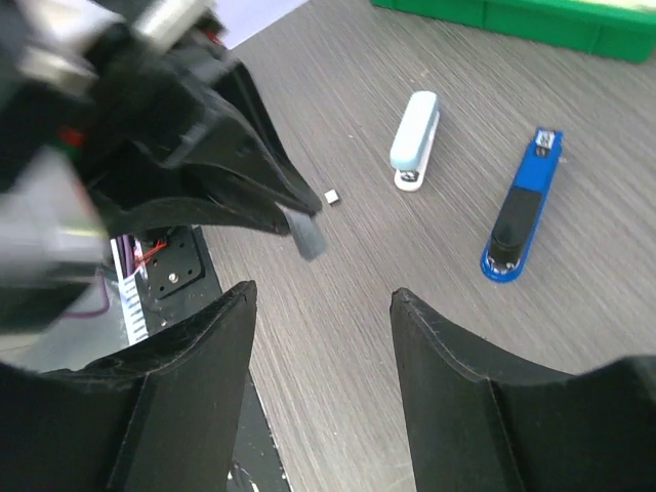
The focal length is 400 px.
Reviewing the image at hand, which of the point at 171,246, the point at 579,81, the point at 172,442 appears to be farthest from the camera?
the point at 171,246

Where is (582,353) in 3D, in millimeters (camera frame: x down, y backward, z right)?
(89, -327, 209)

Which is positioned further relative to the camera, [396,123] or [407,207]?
[396,123]

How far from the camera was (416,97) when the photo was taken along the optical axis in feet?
1.391

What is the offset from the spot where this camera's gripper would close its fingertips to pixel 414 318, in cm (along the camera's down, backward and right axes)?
(0.2, 4.0, 2.6)

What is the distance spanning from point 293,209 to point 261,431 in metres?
0.281

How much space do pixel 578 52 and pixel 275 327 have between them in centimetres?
44.1

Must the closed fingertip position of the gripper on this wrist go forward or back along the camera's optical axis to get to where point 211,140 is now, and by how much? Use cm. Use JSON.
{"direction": "back", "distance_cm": 2.7}

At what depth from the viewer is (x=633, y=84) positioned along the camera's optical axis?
400 millimetres

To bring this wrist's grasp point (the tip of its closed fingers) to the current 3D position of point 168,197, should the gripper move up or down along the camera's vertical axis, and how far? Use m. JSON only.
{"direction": "up", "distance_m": 0.035}

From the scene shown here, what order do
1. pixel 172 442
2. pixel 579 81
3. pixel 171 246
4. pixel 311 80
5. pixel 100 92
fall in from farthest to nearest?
pixel 311 80 → pixel 171 246 → pixel 579 81 → pixel 100 92 → pixel 172 442

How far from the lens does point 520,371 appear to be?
71mm

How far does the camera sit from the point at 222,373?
0.344ft

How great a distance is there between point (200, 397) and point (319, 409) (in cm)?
31.2

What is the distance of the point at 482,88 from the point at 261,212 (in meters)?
0.372

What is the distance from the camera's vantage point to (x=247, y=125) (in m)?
0.131

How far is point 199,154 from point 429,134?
1.169ft

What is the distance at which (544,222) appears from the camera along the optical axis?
0.376 m

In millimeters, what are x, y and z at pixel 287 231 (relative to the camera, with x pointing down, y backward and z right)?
(-7, -205, -21)

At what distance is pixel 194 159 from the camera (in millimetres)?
124

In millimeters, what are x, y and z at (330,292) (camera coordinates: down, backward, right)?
(48, -415, 1)

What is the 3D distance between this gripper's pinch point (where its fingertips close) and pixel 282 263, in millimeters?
299

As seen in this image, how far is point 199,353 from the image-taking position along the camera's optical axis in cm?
8.7

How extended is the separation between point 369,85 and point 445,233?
224 millimetres

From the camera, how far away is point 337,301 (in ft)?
1.342

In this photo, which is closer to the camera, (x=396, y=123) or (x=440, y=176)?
(x=440, y=176)

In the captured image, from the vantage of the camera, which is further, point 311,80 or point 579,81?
point 311,80
